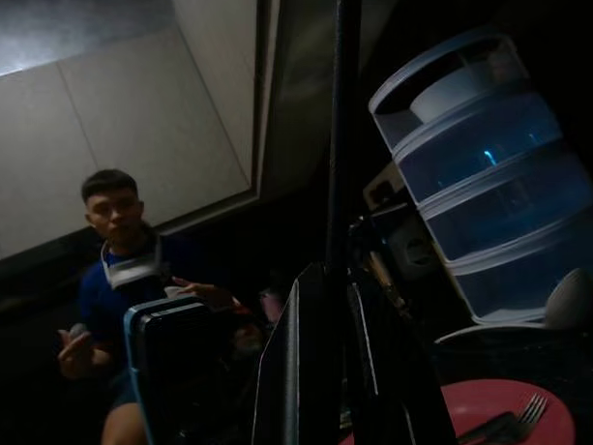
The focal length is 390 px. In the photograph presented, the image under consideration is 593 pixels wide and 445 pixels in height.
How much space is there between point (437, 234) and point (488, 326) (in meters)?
0.153

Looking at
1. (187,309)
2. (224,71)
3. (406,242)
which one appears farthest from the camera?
(224,71)

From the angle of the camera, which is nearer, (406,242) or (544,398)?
(544,398)

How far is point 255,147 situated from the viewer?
3.840ft

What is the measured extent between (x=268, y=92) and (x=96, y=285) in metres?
0.834

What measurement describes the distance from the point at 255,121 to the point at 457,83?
59.0 cm

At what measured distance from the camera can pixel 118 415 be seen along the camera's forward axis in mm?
907

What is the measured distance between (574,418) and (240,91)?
0.996 m

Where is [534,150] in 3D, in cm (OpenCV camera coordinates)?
(32.8, -10.0, 52.7)

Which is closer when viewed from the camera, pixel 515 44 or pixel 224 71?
pixel 515 44

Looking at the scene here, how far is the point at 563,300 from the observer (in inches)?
17.53

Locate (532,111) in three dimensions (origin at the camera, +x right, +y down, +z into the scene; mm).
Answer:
(337, -159, 545)

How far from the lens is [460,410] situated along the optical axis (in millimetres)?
375

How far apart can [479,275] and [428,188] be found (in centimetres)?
15.4

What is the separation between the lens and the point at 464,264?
0.574 m

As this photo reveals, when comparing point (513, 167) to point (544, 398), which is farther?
point (513, 167)

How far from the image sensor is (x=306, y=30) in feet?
2.422

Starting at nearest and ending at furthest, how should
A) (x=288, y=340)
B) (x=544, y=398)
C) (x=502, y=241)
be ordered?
1. (x=288, y=340)
2. (x=544, y=398)
3. (x=502, y=241)

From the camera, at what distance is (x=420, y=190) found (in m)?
0.627

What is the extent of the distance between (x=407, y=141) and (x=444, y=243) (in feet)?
0.562

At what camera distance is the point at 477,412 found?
0.359 m

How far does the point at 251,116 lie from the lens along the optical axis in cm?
106.2

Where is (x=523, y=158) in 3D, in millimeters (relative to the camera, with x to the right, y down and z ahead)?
(311, -89, 524)
